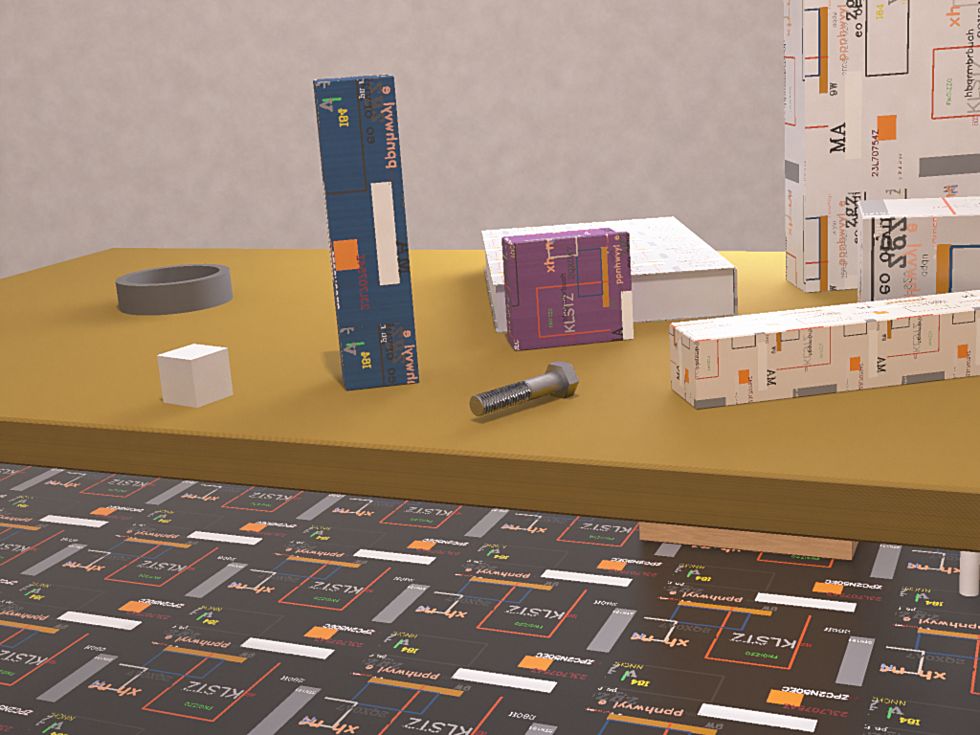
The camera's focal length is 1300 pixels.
the depth at the box at (567, 288)? Roughly is fine. 0.83 metres
What's the camera depth reading for the bolt at (528, 390)? Roughly is fine. 0.71 metres
Which is nearer to us in this shot, the point at (671, 205) or the point at (851, 279)? the point at (851, 279)
What's the distance from my viewpoint to the point at (263, 1)? Roughly is fine. 4.09 metres
From where this photo was taken, how far away is the point at (380, 108)? Roughly is fine. 0.74 metres
Checking: how far is the cube at (195, 375) from my camera right now? Roughly is fine. 0.76 metres
What's the distance to the point at (400, 76) from the camera position? Roughly is fine. 4.18 metres
Find the real distance, not the image one, between the box at (567, 288) and the bolt at (528, 390). Roughly is fine. 0.14 metres
